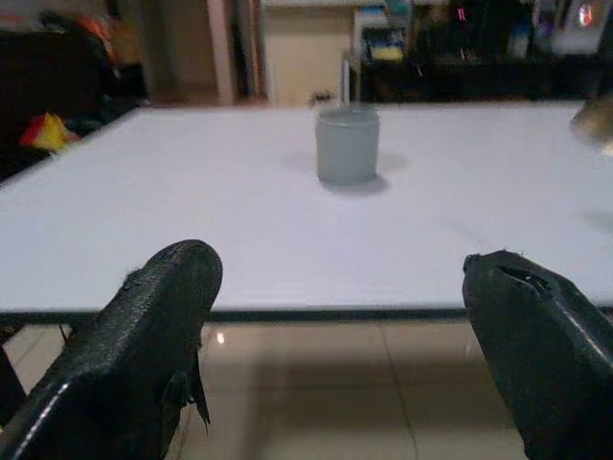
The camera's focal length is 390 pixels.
Prompt: The cup at (347, 146) and the spot at (370, 284): which is further from the camera?
Response: The cup at (347, 146) sits farther back.

Prompt: From where this photo was taken, how far away is the spot at (146, 331)?
Response: It's roughly 64 millimetres from the lens.

Prompt: Compare the depth of the spot at (562, 281) and the spot at (498, 240). Which is farther?
Response: My answer is the spot at (498, 240).

Prompt: Which of the spot at (598, 319) and the spot at (24, 320) is the camera farther from?
Response: The spot at (24, 320).

